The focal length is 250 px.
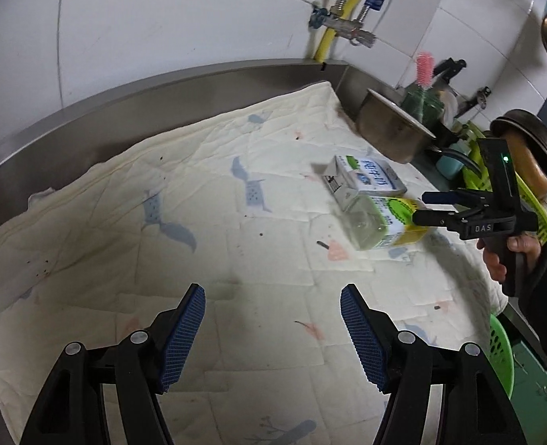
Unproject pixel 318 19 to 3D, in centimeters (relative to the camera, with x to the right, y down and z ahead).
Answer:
(7.4, -33.6, 29.9)

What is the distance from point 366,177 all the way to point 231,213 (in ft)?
0.57

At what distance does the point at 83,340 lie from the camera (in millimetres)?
125

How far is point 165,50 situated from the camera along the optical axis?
162 mm

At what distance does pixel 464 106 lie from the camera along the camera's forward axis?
572 mm

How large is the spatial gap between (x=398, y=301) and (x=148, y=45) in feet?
1.15

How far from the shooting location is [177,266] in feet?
0.63

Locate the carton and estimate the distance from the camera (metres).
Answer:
[366,178], 0.292 metres

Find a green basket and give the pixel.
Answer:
[502,354]

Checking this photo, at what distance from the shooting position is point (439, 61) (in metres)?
0.54

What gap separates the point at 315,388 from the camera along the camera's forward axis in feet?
0.53

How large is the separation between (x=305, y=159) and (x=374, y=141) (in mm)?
210

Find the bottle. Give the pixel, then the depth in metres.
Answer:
(382,226), 0.242 metres

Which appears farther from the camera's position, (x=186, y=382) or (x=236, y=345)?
(x=236, y=345)

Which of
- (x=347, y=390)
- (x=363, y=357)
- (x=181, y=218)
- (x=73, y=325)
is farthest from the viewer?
(x=181, y=218)

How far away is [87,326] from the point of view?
13.2 cm

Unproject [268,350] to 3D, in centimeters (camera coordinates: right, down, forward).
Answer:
(-0.4, 9.9, 17.3)

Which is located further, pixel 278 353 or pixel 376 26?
pixel 376 26

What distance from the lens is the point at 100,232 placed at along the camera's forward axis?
0.546 feet

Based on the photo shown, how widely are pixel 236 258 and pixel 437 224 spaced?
0.722ft
